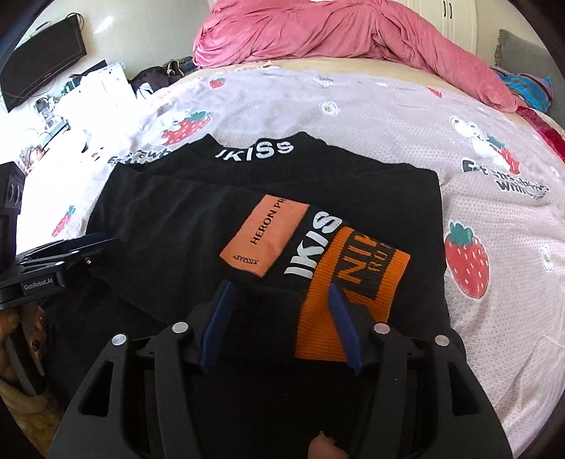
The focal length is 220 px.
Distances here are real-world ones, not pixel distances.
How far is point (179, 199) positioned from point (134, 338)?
0.14 meters

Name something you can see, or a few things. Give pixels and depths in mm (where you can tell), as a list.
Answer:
- pink duvet [335,35]
- bedsheet [388,116]: 271 mm

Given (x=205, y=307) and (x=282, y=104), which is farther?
(x=282, y=104)

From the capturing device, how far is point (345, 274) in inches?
4.98

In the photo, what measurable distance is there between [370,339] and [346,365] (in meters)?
0.04

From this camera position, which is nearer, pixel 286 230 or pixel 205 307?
pixel 205 307

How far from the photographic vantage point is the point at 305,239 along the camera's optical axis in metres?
0.15

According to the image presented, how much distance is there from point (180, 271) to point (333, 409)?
13.4cm

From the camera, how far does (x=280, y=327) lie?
11.1 centimetres

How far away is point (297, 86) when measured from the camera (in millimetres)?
383

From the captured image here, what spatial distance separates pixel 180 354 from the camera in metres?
0.06

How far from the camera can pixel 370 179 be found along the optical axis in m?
0.18

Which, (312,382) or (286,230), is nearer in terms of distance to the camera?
(312,382)

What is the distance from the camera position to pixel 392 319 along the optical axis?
0.11 m

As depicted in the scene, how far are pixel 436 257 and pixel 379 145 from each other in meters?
0.16

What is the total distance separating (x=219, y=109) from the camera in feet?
1.19

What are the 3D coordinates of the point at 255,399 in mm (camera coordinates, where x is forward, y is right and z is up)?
(93, -14, -93)

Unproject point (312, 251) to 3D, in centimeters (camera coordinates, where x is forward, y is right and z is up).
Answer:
(14.2, 2.1, -1.3)
